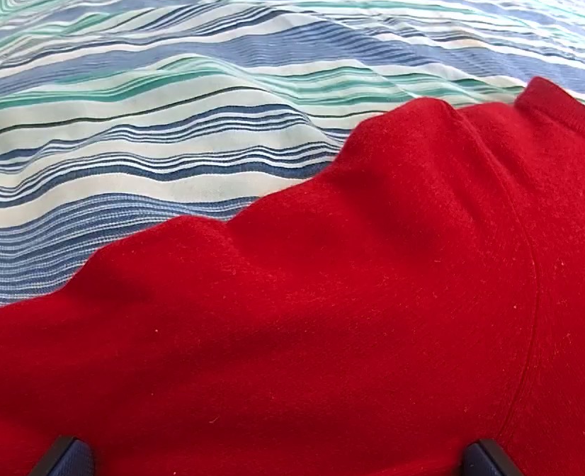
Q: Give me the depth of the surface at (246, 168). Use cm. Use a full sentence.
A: From the lens, the surface at (246, 168) is about 16.8 centimetres away.
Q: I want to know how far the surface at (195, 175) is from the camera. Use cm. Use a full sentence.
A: From the lens, the surface at (195, 175) is about 16.5 centimetres away.
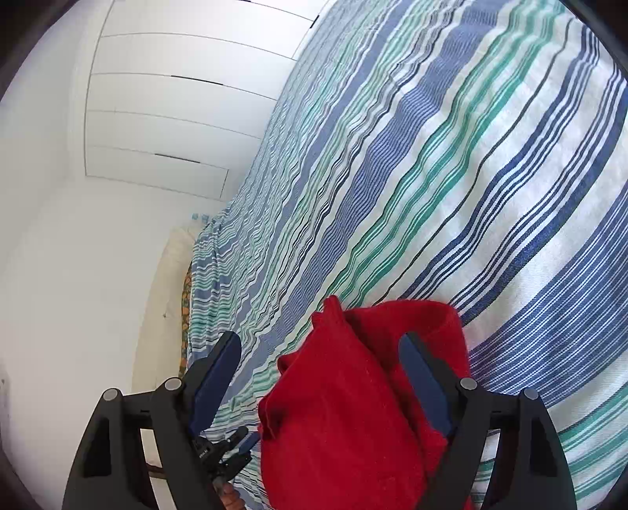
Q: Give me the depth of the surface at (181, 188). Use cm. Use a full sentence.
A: From the lens, the surface at (181, 188) is about 209.7 centimetres away.
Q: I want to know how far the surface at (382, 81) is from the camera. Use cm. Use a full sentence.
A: From the lens, the surface at (382, 81) is about 21.8 centimetres away.
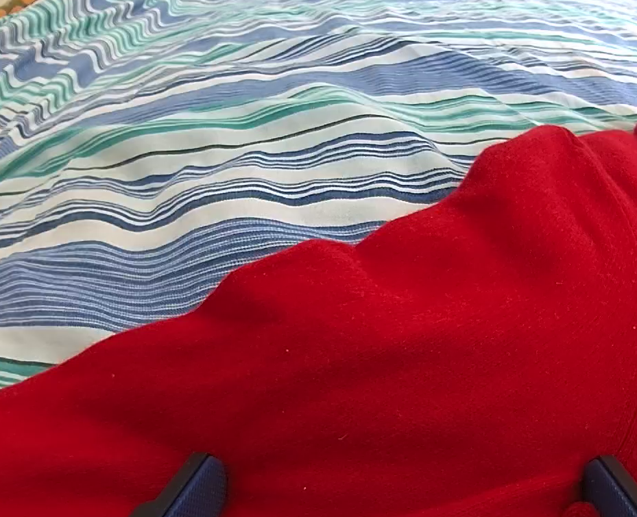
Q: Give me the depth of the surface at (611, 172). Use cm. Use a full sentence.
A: From the lens, the surface at (611, 172) is about 14.8 centimetres away.
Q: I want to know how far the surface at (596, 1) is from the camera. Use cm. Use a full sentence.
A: From the lens, the surface at (596, 1) is about 65.3 centimetres away.
